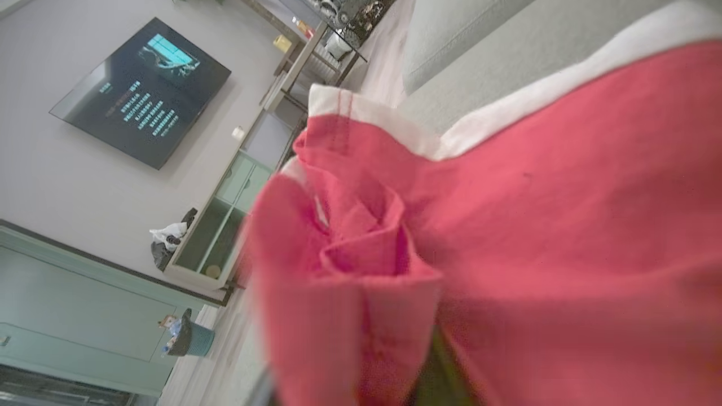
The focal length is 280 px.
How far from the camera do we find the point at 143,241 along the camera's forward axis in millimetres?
1898

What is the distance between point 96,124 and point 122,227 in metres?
0.744

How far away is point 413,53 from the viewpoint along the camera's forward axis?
509 millimetres

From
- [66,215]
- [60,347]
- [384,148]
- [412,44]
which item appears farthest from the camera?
[60,347]

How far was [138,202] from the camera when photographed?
6.349 ft

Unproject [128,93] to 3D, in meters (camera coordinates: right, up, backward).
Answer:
(-1.755, 0.992, -2.023)

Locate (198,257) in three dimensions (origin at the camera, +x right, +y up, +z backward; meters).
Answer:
(-1.110, -0.217, -1.873)

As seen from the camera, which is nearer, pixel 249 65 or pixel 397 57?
pixel 397 57

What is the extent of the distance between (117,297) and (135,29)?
2.191m

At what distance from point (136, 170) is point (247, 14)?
2.152 m

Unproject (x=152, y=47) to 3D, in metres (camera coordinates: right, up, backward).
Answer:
(-1.728, 1.470, -2.212)

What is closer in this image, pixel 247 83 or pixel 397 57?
pixel 397 57

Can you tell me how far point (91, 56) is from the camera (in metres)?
1.953

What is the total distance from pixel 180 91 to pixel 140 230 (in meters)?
1.207

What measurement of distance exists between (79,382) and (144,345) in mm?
533

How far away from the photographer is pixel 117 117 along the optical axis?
1.935 metres

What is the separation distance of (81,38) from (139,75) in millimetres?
464

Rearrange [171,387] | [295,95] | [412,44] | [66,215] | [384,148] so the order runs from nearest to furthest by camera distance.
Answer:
[384,148] → [412,44] → [66,215] → [171,387] → [295,95]

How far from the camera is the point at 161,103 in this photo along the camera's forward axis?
215.1cm

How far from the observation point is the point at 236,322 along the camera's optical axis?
172.8 centimetres

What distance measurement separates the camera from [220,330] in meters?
1.912

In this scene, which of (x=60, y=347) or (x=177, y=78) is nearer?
(x=60, y=347)

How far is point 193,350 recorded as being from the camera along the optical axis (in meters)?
1.800
